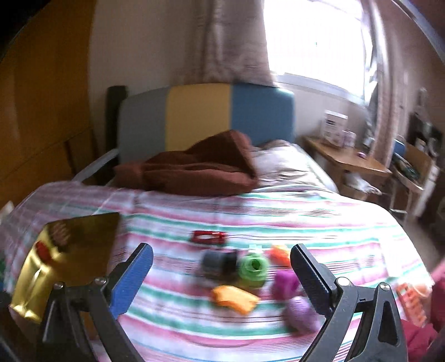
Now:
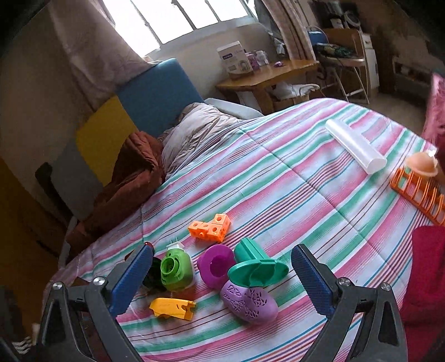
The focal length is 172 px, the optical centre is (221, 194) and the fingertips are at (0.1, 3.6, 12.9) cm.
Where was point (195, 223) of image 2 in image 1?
[279, 244]
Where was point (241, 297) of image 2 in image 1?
[304, 310]
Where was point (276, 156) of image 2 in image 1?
[342, 231]
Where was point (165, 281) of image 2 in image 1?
[245, 276]
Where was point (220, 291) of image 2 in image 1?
[285, 302]
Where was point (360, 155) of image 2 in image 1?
[388, 262]
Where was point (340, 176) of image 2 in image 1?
[373, 267]
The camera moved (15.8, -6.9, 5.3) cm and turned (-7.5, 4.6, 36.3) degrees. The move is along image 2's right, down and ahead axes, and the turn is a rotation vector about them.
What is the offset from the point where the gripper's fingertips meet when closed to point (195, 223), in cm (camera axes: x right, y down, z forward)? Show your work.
Match in image 1: (279, 244)
Lens distortion: too large to triangulate
Depth by eye ~ 27.9 cm
Right of the camera = (x - centre x) * depth / focal length = (195 - 221) * 27.9 / 172 = -4.2 cm
Down from the camera = (y - centre y) * depth / focal length = (223 - 194) * 27.9 / 172 = 4.7 cm
Offset = (right, down, depth) - fingertips = (-4.2, 4.7, 27.9) - (0.1, 3.6, 12.9) = (-4.3, 1.1, 15.0) cm
Would closing now pinch that exact spot? no
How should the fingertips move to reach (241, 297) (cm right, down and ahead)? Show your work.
Match in image 1: (304, 310)
Lens distortion: too large to triangulate
Depth by eye ~ 16.5 cm
Right of the camera ~ 2.3 cm
Down from the camera ~ 11.3 cm
Offset = (right, down, depth) - fingertips = (2.3, 11.3, 16.5) - (0.1, 3.6, 12.9) = (2.2, 7.7, 3.6) cm
Would closing now pinch that exact spot? no
